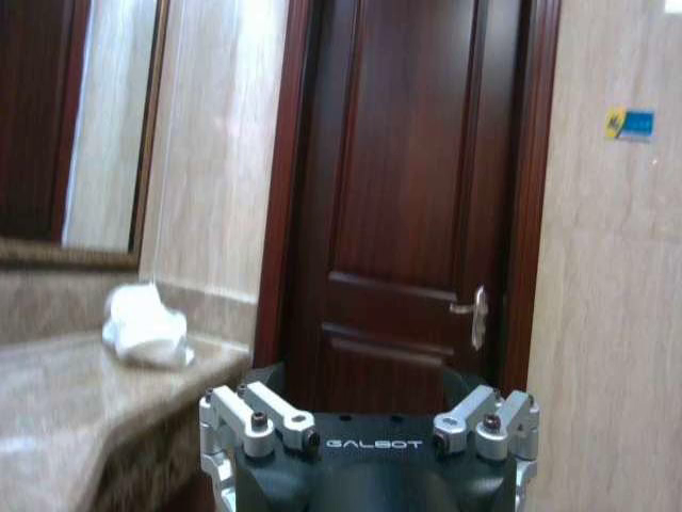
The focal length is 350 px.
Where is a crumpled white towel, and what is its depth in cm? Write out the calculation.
Position in the image: (144, 330)
Edges: (105, 318), (187, 329)
Size in pixels = √((187 − 105)² + (329 − 318)²) = 83 px
Actual size ≈ 18.9 cm
Depth = focal length × actual size / size in pixels = 350 × 18.9 / 83 = 79.7 cm
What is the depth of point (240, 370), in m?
0.969
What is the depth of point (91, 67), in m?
1.143
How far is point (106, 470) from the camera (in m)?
0.525
